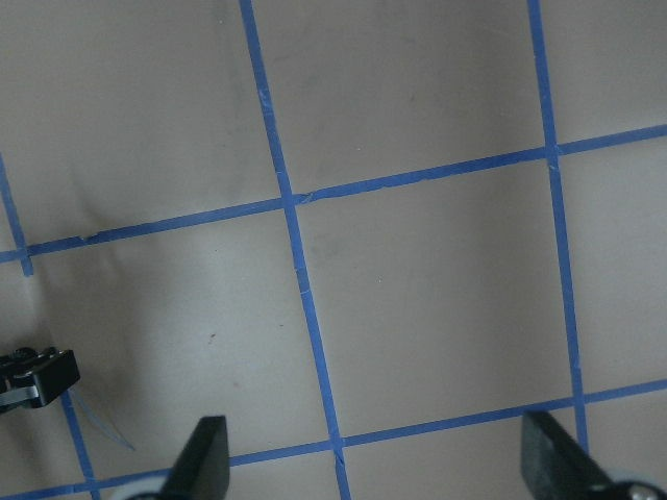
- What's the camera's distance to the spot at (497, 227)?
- About 439 mm
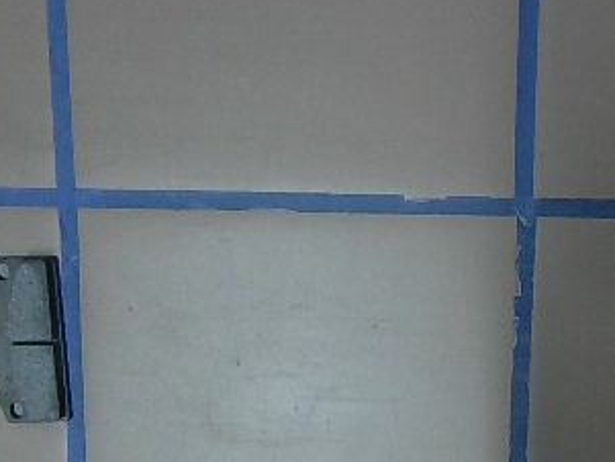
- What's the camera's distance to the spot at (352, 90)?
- About 495 mm
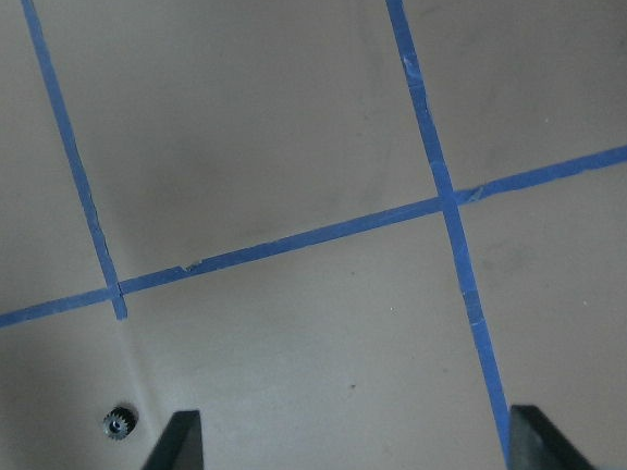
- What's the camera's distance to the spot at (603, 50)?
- About 310 mm
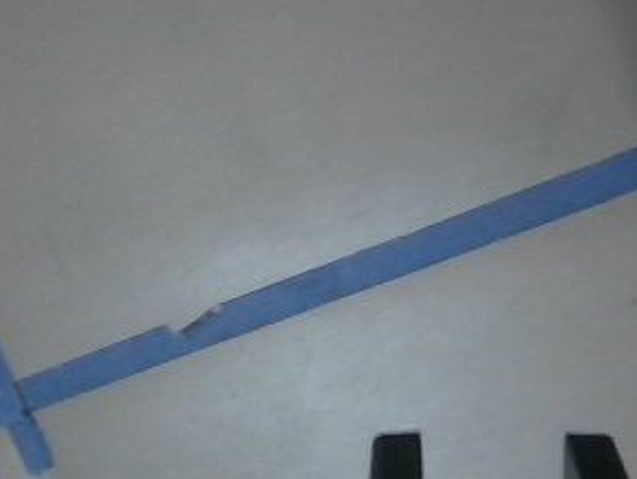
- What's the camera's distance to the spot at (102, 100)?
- About 270 mm
